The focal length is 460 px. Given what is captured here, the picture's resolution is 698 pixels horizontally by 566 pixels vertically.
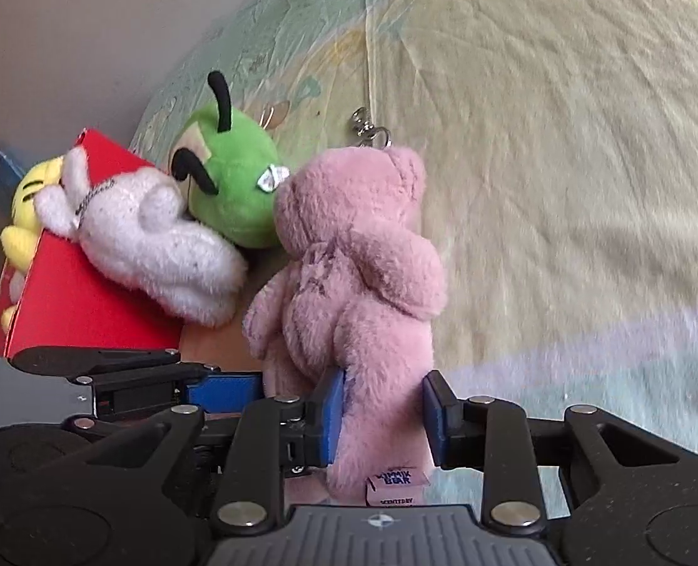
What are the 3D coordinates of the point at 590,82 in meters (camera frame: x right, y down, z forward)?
(0.106, -0.089, 0.175)

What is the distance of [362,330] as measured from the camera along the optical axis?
0.143 metres

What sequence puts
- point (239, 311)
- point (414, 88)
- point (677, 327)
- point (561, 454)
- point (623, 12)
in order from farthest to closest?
point (239, 311), point (414, 88), point (623, 12), point (677, 327), point (561, 454)

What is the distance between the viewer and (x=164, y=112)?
612mm

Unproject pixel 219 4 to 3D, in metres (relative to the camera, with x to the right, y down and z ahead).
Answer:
(-0.199, -0.408, 0.588)

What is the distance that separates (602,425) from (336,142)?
243mm

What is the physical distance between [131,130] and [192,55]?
247 millimetres

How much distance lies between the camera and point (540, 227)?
171 millimetres

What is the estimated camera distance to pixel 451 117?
22.6 cm

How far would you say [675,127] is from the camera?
5.57 inches

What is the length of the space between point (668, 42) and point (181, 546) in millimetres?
235

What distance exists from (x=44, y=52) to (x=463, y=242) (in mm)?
838

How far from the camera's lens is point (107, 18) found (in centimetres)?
59.1

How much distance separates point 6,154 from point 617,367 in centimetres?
119.0

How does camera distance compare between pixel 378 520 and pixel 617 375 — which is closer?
pixel 378 520

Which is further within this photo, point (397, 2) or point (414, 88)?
point (397, 2)

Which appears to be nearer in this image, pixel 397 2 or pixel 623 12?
pixel 623 12

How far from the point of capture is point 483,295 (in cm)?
17.9

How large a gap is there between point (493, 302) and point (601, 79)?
0.113m

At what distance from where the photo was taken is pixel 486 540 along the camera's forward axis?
5.2 cm

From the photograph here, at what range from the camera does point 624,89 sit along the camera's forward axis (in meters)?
0.162

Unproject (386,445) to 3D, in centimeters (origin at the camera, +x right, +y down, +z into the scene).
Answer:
(1.0, 4.5, 12.5)

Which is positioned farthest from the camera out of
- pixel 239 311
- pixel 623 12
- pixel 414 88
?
pixel 239 311
